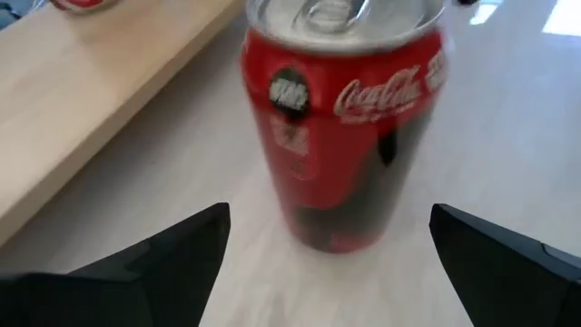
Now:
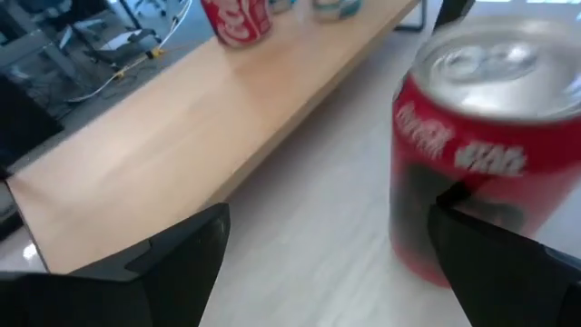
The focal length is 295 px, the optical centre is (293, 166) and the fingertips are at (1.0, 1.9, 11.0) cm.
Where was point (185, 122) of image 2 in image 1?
[14, 99]
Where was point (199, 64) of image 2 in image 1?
[33, 30]
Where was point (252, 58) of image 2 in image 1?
[102, 23]
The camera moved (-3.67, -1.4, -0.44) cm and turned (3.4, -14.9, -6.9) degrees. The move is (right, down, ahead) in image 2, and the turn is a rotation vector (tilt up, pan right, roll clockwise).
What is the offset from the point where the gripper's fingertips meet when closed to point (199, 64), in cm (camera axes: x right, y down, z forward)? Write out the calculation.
In image 1: (33, 30)
Lens distortion: small
Without the rotation = (33, 30) rotated by (-3.4, 14.9, 6.9) degrees = (163, 49)
Shift in x = 163 - 199 = -36 px
Pixels from centre = 163 - 293 = -130 px
Depth = (focal length * move right - pixels from centre * move ahead) / shift = (295 * (-3.67) - (-130) * (-0.44)) / (-36) = (-1082.65 - 57.2) / (-36) = -1139.85 / (-36) = 31.7 cm
Right of the camera ~ -10.2 cm
Down from the camera ~ -11.1 cm
From the fingertips = (right, down, depth) - fingertips = (-10.2, -11.1, 31.7) - (1.0, 1.9, 11.0) = (-11.2, -13.0, 20.7) cm
Between the fingers? no
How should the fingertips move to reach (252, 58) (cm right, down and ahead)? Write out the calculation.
In image 1: (102, 23)
Lens distortion: small
Without the rotation = (102, 23) rotated by (-3.4, 14.9, 6.9) degrees = (215, 44)
Shift in x = 215 - 252 = -37 px
Pixels from centre = 215 - 293 = -78 px
Depth = (focal length * move right - pixels from centre * move ahead) / shift = (295 * (-3.67) - (-78) * (-0.44)) / (-37) = (-1082.65 - 34.32) / (-37) = -1116.97 / (-37) = 30.2 cm
Right of the camera = (x - centre x) * depth / focal length = (252 - 293) * 30.2 / 295 = -4.2 cm
Down from the camera = (y - centre y) * depth / focal length = (58 - 166) * 30.2 / 295 = -11.1 cm
From the fingertips = (right, down, depth) - fingertips = (-4.2, -11.1, 30.2) - (1.0, 1.9, 11.0) = (-5.2, -13.0, 19.2) cm
Between the fingers? no
